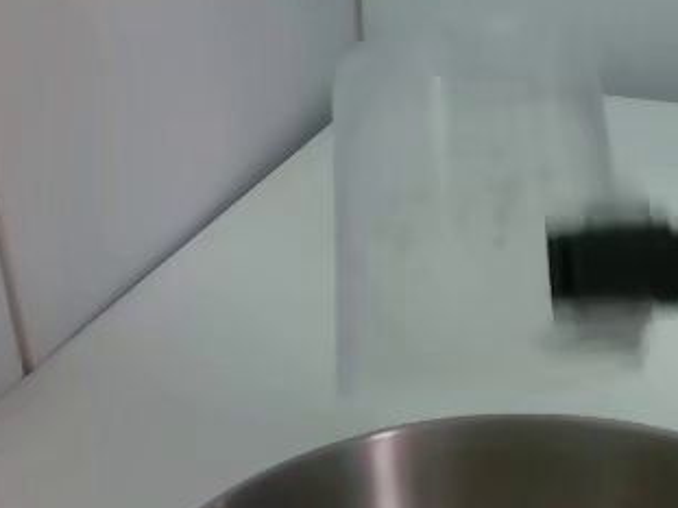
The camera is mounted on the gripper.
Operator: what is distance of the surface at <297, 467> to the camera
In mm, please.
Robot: Roughly 390 mm.
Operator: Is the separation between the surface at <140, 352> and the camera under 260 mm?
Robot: No.
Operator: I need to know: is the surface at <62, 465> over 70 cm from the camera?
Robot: No.
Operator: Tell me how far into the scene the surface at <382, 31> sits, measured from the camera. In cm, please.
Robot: Roughly 89.3 cm.
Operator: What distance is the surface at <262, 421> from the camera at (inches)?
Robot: Roughly 21.6 in.
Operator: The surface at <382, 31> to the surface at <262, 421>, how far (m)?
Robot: Roughly 0.412 m.
